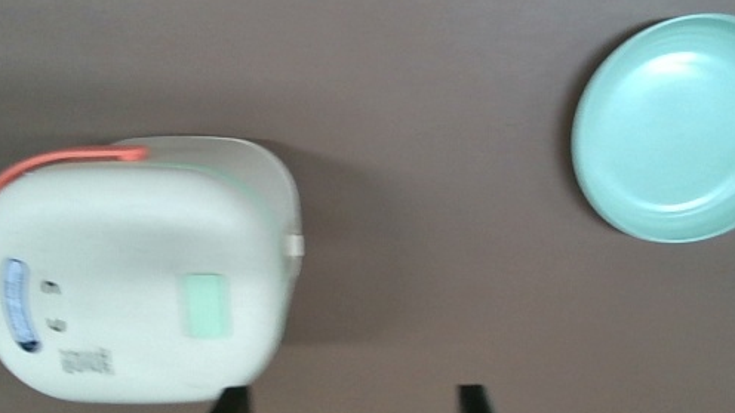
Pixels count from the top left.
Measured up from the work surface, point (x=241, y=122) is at 0 mm.
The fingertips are 370 mm off the work surface.
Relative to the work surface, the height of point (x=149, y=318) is 183 mm.
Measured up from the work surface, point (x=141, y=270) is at 182 mm.
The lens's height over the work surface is 505 mm.
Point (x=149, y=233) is 181 mm above the work surface.
